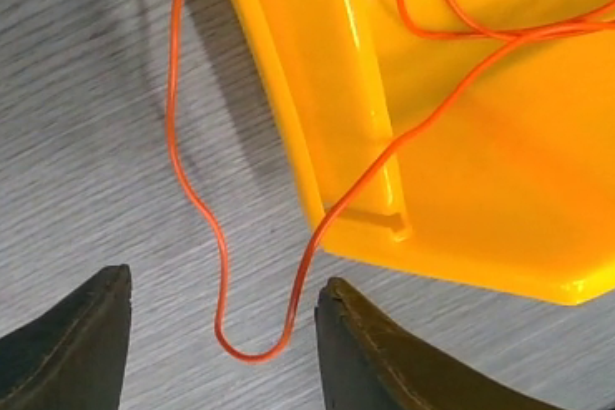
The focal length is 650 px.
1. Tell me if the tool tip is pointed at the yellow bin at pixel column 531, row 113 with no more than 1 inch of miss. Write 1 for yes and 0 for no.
0
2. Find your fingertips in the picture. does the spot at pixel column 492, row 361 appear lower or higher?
The spot at pixel column 492, row 361 is lower in the picture.
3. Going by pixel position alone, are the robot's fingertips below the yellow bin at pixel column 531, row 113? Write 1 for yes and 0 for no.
1.
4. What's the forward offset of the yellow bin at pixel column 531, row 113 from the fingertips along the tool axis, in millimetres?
Close to 51 millimetres.
